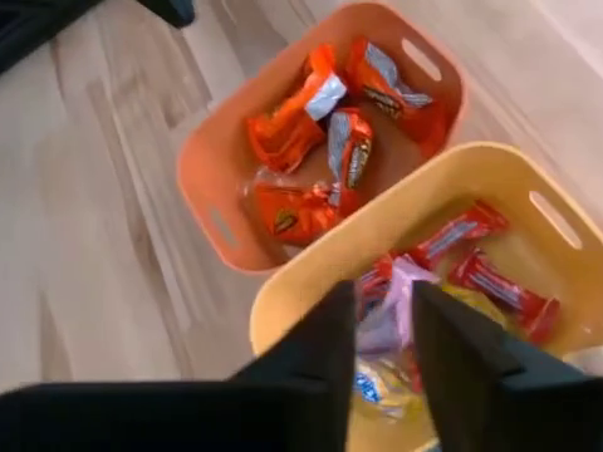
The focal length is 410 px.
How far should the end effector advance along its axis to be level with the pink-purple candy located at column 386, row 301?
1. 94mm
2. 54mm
1.
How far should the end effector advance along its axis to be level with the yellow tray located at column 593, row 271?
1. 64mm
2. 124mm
1.
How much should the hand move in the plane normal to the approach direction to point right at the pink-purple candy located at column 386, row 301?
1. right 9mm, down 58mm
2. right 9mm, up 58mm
1.
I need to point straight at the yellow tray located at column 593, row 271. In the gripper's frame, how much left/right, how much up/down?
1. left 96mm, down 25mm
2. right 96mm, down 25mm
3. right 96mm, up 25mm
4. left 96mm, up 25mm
2.
